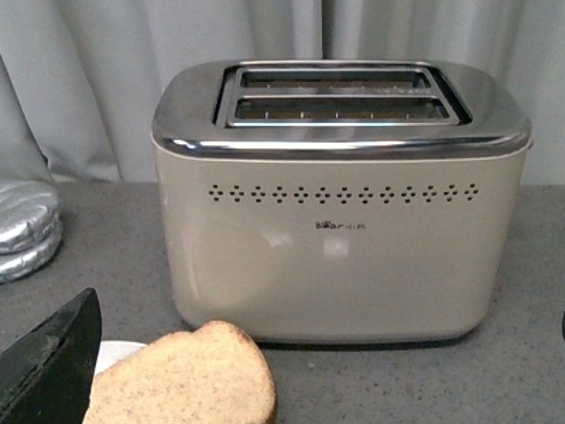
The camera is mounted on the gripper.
I need the bread at the toaster. Do I move it left or right in the picture? Right
Take the bread as the reference point: in the frame, is the toaster up or down from it? Up
Does forward motion of 8 cm put the gripper's fingertips on the near side of the point level with the bread? Write 1 for yes and 0 for no. 1
